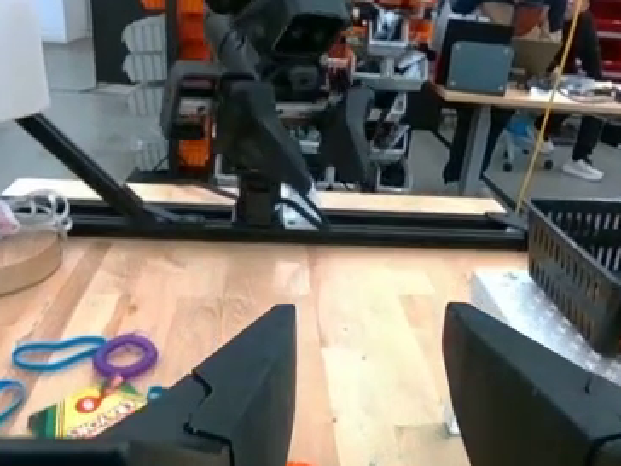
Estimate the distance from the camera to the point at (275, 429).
It's about 3.2 in away.
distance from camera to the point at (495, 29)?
I'd estimate 82.7 in.
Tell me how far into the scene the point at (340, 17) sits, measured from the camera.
Its depth is about 14.7 in.
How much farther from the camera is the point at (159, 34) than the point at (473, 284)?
Just about 87.1 in.
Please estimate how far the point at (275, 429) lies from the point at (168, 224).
Roughly 24.5 in in a straight line.
